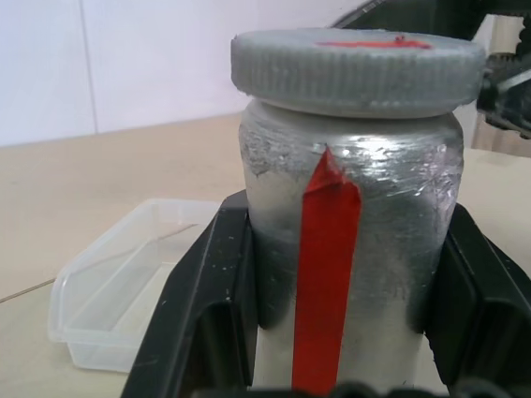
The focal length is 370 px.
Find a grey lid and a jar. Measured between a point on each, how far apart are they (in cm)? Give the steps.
Grey lid: at (322, 71), depth ~ 5.5 cm
Jar: at (370, 96), depth ~ 5.6 cm
Gap in the image plane ~ 0.8 cm
Depth gap = 5.6 - 5.5 = 0.1 cm
Straight-line distance = sqrt(gap in the image plane**2 + depth gap**2) = sqrt(0.8**2 + 0.1**2) = 0.8 cm
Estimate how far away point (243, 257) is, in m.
0.066
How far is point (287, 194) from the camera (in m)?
0.063
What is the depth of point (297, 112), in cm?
6.2
